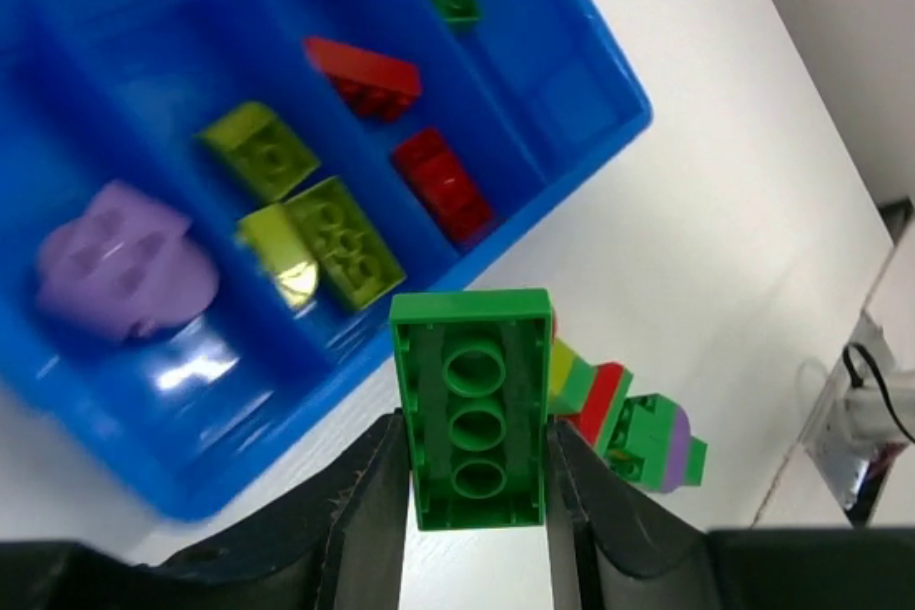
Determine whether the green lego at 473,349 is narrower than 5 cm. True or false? True
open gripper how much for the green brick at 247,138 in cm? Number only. 4.5
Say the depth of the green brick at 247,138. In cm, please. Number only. 30.7
